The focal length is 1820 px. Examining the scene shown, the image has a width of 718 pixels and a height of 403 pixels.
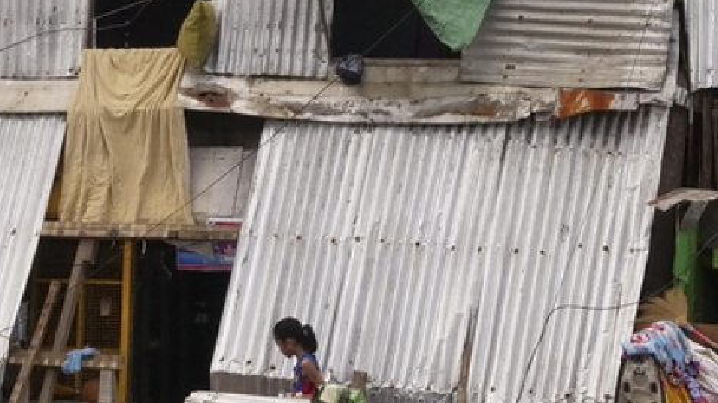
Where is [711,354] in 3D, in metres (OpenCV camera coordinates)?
(2.57, 1.12, 13.20)

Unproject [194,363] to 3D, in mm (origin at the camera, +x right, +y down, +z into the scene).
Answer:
(-1653, 1630, 18276)

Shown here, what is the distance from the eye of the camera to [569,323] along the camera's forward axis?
14250mm

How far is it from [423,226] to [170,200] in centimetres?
234

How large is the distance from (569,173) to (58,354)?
15.6 feet

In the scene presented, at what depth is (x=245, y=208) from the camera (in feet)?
52.0

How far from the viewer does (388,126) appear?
15.5m

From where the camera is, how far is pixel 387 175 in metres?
15.4

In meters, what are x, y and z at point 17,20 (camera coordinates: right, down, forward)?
(-3.08, -1.63, 16.58)

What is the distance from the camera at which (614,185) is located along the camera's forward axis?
47.9ft

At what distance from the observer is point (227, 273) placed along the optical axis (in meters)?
18.5

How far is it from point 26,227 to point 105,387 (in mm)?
1568

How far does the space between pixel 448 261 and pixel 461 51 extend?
5.89ft

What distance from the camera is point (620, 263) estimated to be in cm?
1428

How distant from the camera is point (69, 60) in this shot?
1639 cm

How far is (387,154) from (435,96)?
0.64 m

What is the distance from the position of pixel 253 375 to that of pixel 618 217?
3281 mm

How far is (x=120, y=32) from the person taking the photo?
1777 cm
